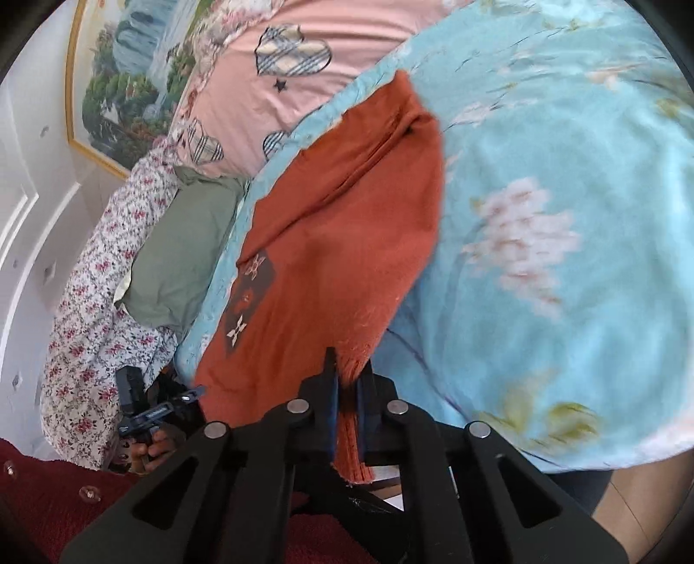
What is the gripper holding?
the edge of a rust-orange garment
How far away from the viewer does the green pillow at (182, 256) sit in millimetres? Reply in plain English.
Depth: 731 mm.
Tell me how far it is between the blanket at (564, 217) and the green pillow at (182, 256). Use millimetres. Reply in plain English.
Approximately 888 mm.
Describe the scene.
A rust-orange knit garment lies on a bed with blue floral bedding, its edge between the dark jaws of a gripper. A green pillow, flower-print fabric and pink fabric with checked hearts are at the far side, below a gold-framed waterfall picture on a white wall. At the left, a hand is next to another dark gripper-like device.
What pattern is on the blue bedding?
pale flowers and green leaves
